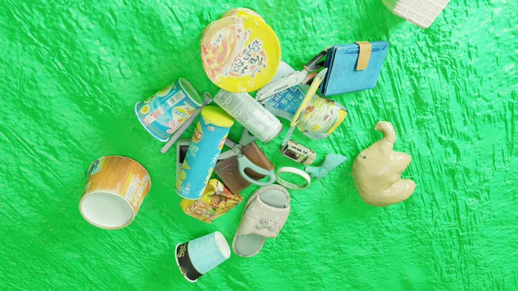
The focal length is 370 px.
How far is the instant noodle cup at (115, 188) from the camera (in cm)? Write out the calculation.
Opposite edges: (114, 155), (114, 229)
True size across the line of sight ≈ 17.1 cm
Apparent size = 229 − 155 = 74 px
Depth = focal length × true size / apparent size = 370 × 17.1 / 74 = 85.5 cm
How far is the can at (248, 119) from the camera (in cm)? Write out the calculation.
Opposite edges: (220, 88), (276, 136)
True size across the line of sight ≈ 15.0 cm
Apparent size = √((276 − 220)² + (136 − 88)²) = 74 px
Depth = focal length × true size / apparent size = 370 × 15.0 / 74 = 75.0 cm
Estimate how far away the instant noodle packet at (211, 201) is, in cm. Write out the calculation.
Opposite edges: (180, 206), (243, 197)
True size across the line of sight ≈ 15.8 cm
Apparent size = √((243 − 180)² + (206 − 197)²) = 64 px
Depth = focal length × true size / apparent size = 370 × 15.8 / 64 = 91.3 cm
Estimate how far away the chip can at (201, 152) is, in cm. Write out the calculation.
Opposite edges: (221, 108), (182, 198)
True size across the line of sight ≈ 21.2 cm
Apparent size = √((221 − 182)² + (198 − 108)²) = 98 px
Depth = focal length × true size / apparent size = 370 × 21.2 / 98 = 80.0 cm
